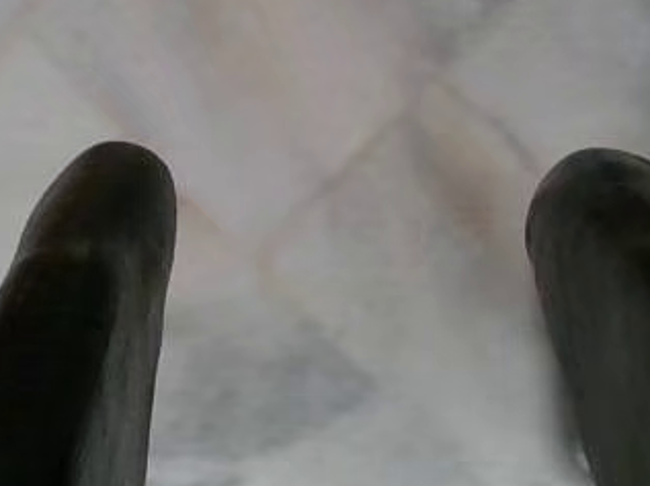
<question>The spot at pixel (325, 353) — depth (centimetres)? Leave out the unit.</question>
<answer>65.8</answer>
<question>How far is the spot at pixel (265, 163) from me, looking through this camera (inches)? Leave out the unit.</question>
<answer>25.5</answer>
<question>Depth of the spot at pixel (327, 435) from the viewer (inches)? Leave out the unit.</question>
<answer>26.1</answer>
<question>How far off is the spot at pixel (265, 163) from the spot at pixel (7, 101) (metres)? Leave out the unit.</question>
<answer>0.225</answer>
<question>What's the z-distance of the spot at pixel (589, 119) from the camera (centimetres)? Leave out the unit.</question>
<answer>61.6</answer>
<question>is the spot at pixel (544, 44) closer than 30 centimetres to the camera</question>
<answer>no</answer>
